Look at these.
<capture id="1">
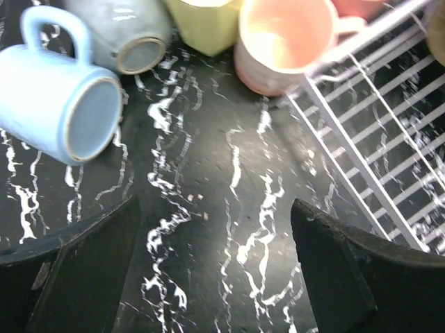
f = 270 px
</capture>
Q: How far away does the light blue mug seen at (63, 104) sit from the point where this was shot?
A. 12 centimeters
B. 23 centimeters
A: B
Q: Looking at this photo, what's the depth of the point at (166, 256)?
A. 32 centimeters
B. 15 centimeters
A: A
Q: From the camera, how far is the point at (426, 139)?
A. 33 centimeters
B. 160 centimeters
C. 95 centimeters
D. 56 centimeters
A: A
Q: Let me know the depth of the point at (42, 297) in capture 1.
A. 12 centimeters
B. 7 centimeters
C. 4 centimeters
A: B
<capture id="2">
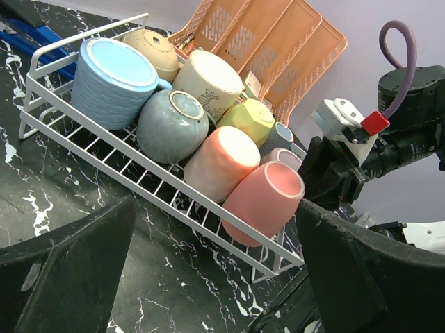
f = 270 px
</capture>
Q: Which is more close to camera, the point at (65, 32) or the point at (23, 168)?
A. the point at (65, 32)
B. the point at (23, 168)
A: B
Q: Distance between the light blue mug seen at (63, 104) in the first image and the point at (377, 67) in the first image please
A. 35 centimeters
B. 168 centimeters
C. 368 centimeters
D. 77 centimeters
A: A
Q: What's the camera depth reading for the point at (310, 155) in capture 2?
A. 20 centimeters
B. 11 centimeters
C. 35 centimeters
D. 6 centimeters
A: C
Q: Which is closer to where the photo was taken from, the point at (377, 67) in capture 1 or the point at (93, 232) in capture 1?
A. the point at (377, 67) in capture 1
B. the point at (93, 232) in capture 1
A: B
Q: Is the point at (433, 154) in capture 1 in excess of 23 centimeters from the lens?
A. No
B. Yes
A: B
